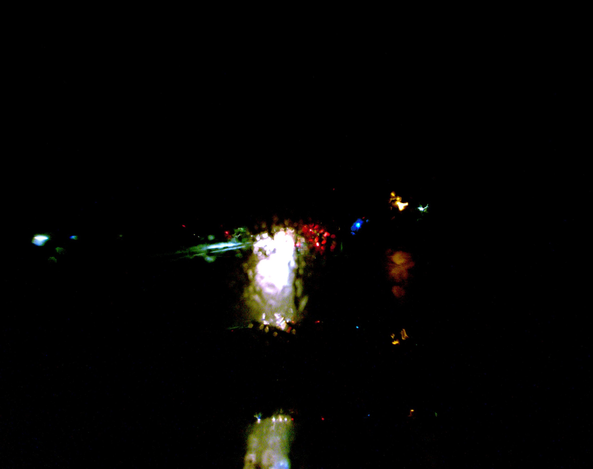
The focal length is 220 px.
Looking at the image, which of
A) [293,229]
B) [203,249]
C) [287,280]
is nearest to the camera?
[287,280]

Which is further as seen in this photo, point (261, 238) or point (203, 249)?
point (261, 238)

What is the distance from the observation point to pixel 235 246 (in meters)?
26.8

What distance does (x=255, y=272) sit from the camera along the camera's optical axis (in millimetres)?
8779

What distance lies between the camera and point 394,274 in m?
7.97

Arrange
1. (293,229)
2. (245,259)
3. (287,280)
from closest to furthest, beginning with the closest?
(287,280) < (293,229) < (245,259)

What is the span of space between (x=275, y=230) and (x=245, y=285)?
14.9 metres

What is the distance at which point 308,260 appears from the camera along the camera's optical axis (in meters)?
12.5

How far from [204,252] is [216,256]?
3.14 metres

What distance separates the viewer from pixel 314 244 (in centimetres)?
1248

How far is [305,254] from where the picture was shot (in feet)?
40.8

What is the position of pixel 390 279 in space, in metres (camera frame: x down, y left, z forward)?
(1.47, -2.91, 7.21)

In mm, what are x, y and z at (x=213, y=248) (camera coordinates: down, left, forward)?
(1365, 8139, 20603)

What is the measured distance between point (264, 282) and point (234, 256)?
30.9ft

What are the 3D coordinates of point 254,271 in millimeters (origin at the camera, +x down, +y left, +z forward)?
(1590, 1941, 9430)

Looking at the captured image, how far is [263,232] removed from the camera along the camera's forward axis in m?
21.0

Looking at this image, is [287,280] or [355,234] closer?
[287,280]

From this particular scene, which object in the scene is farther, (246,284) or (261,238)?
(261,238)

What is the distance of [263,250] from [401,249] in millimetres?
13064

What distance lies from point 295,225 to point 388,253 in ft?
28.4

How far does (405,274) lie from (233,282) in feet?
19.7

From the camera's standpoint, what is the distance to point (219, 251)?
21248 mm

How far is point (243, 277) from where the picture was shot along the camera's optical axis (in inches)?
313
